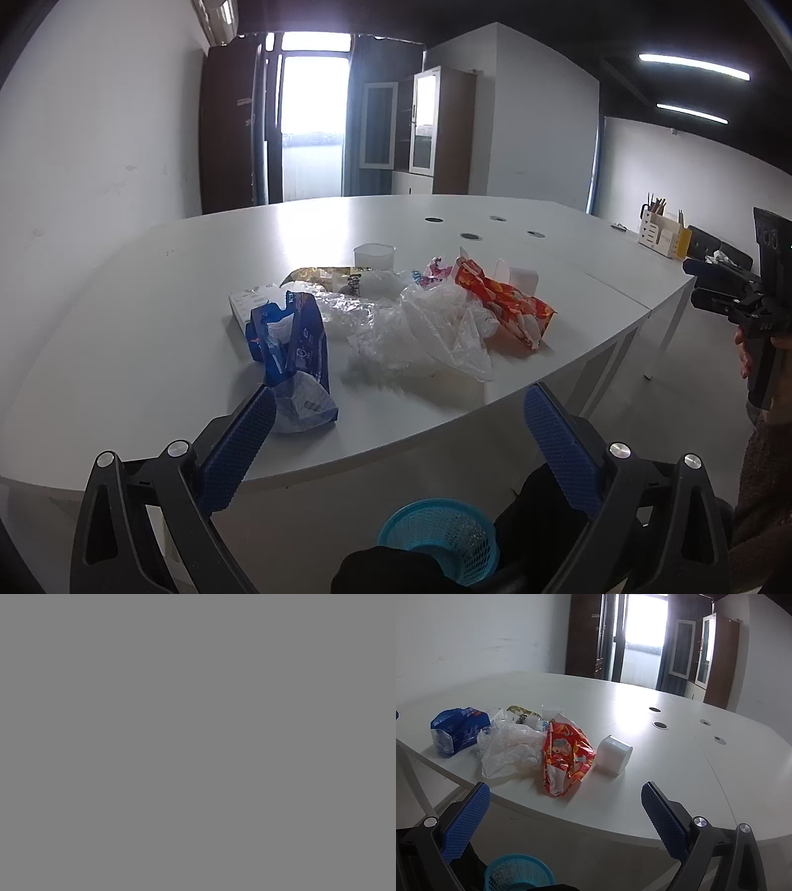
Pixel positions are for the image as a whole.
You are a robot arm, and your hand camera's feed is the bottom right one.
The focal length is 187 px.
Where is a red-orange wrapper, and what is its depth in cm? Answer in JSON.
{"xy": [566, 752], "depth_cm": 37.3}
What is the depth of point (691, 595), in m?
1.97
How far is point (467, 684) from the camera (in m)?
1.00
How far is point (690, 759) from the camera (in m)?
0.43
